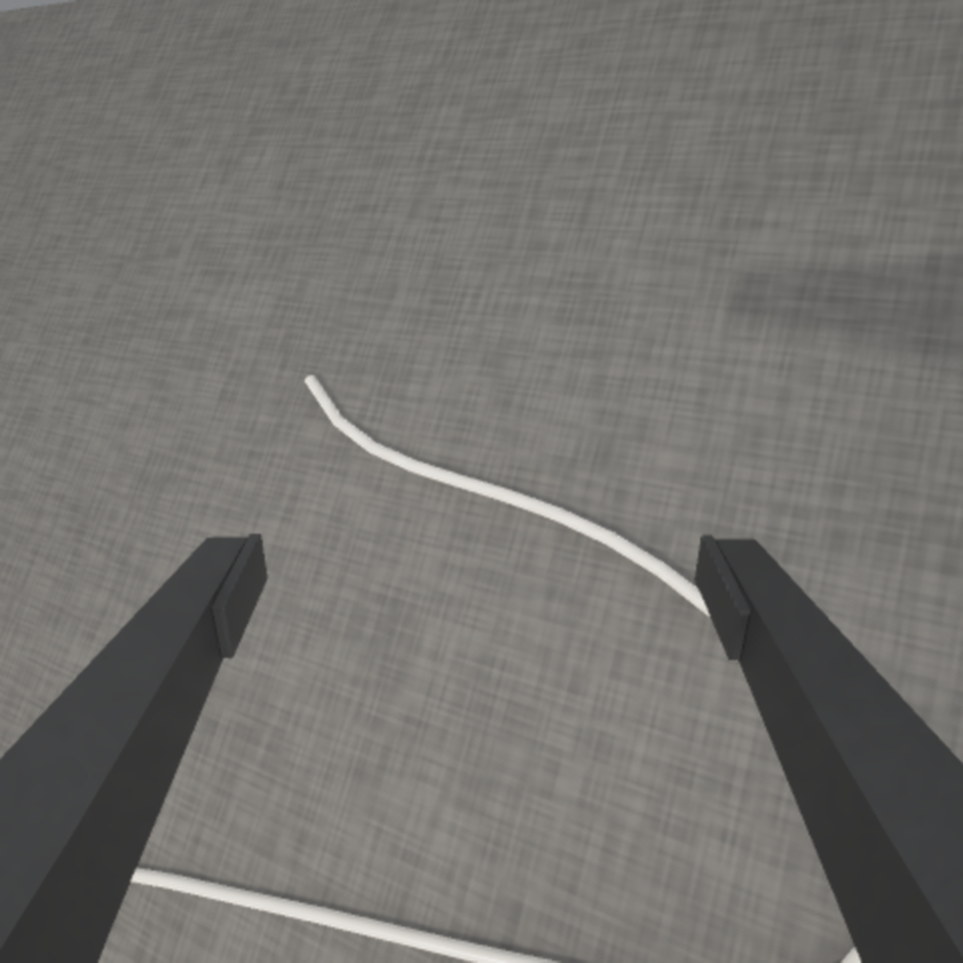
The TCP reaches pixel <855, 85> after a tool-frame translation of 11.6 centimetres right, 6.2 centimetres up and 17.3 centimetres forward.
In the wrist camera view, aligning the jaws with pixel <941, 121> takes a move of 13.5 centimetres right and 5.3 centimetres up.
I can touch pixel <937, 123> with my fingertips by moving 13.4 centimetres right, 5.2 centimetres up and 15.3 centimetres forward.
